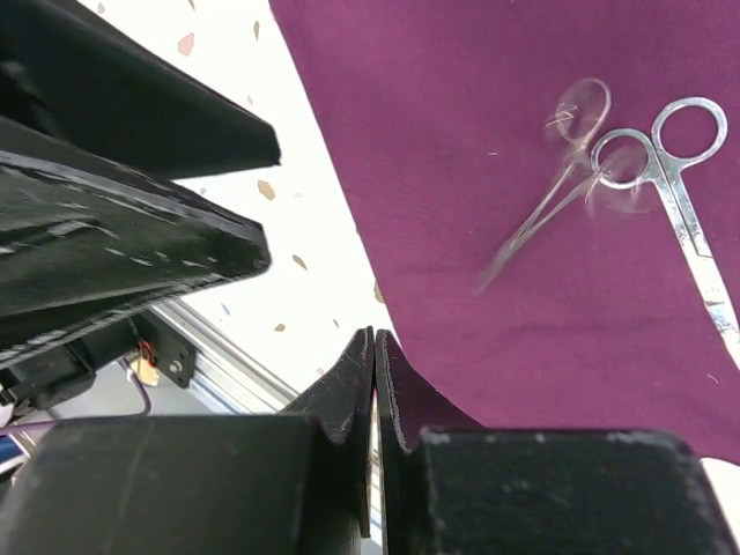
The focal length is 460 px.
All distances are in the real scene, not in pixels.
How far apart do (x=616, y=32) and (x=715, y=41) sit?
0.036 m

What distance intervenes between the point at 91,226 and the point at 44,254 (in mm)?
13

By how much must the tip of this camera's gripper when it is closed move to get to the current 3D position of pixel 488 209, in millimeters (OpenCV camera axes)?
(63, -60, 106)

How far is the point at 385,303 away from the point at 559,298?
0.117 metres

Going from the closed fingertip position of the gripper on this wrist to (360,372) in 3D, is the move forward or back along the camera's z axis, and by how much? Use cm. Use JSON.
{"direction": "back", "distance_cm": 4.7}

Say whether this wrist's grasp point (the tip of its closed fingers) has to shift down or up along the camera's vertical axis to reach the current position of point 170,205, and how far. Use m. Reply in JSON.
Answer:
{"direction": "up", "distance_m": 0.034}

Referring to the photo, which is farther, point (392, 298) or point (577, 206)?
point (392, 298)

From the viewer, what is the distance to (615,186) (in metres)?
0.218

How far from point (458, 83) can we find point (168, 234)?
0.190 meters

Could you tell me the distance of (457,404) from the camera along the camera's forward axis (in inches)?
12.86

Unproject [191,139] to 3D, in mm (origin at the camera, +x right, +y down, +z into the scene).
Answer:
(-54, -42, 130)

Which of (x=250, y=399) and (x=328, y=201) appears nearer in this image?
(x=328, y=201)

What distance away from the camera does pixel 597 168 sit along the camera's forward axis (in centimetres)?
21.9

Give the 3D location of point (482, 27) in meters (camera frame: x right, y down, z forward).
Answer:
(0.050, -0.125, 0.218)

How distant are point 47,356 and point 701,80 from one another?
51.0 cm

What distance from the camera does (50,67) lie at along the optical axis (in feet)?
0.369

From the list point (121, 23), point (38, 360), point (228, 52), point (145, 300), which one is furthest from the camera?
point (38, 360)

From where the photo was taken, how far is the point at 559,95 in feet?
0.703

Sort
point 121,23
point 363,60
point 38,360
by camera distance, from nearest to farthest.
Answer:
point 363,60, point 121,23, point 38,360

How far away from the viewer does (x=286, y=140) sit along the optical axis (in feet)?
1.012

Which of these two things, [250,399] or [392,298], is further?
[250,399]

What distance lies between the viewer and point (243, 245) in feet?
0.327

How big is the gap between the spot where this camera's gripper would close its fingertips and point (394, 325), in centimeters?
17.6

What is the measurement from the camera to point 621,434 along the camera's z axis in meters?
0.033

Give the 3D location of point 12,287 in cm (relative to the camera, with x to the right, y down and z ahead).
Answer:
(-7.8, 0.1, 9.6)

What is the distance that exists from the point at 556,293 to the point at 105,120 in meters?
0.225

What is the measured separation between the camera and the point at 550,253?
24.8cm
